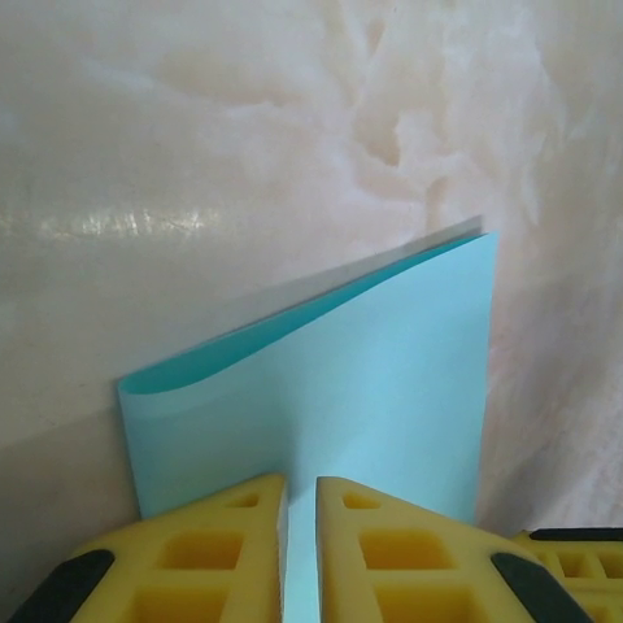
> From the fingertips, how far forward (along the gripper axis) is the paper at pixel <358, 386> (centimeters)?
1.8 centimeters
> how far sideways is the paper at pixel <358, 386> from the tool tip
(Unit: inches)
0.5 inches right
